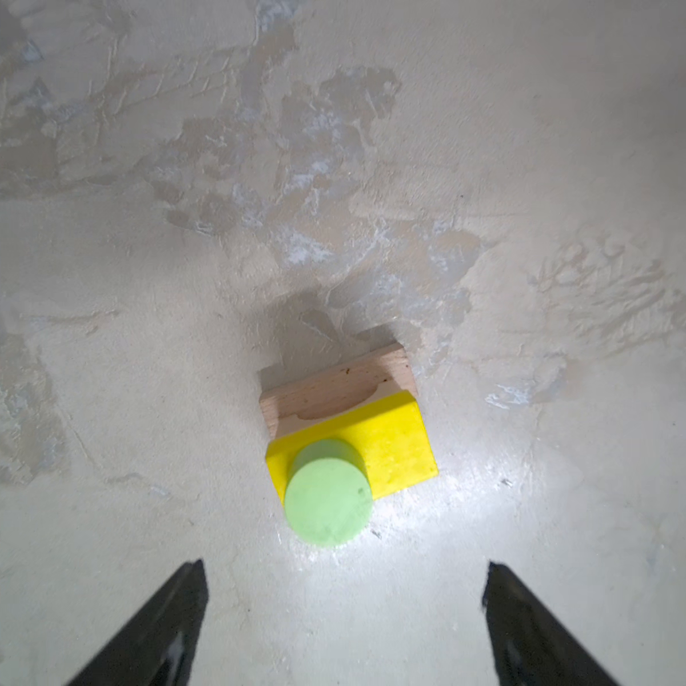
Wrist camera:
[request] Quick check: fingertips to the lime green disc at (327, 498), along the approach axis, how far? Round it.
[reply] 3 cm
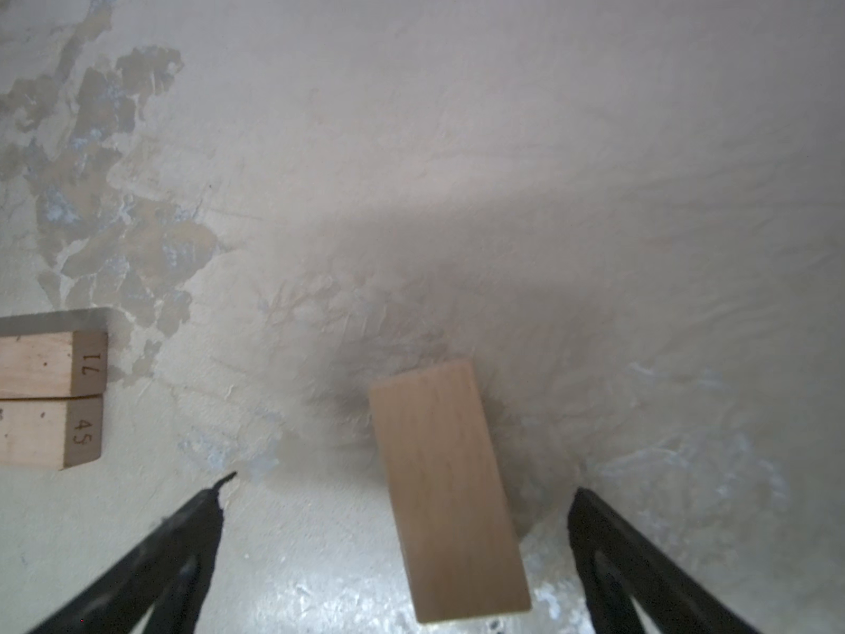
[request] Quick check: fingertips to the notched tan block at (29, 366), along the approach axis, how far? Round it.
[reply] 6 cm
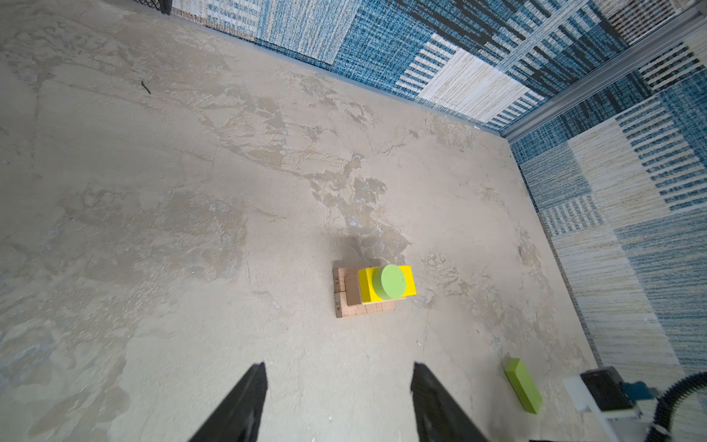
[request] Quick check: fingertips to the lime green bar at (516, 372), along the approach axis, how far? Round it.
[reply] 16 cm
